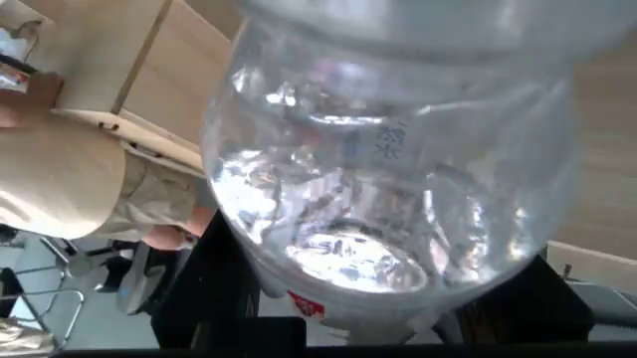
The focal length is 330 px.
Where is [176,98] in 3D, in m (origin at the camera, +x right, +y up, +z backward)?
(-0.369, 0.201, -0.849)

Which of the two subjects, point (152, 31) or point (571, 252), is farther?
point (152, 31)

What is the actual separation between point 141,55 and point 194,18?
6.82 inches

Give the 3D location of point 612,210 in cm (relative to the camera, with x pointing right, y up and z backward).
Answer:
(36.8, -4.4, -39.7)

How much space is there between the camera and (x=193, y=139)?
88.9cm

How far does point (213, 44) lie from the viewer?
2.930ft

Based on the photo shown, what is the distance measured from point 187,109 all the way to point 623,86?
34.94 inches

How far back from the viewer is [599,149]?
0.425 meters

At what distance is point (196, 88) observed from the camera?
0.886m

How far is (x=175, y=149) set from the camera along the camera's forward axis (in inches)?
35.19

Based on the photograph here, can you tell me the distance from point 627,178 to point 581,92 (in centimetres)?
13.5

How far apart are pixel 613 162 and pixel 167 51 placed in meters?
0.907

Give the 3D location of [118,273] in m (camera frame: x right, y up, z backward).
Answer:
(-1.113, -0.557, -1.802)

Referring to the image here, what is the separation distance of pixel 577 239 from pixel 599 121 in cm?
16.5

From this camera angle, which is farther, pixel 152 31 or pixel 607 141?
pixel 152 31

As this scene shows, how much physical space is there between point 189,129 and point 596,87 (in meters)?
0.867

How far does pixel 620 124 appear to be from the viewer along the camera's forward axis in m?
0.422

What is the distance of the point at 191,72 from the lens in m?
0.869

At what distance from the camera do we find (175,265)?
1.860 m

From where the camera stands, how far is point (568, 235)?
1.358ft
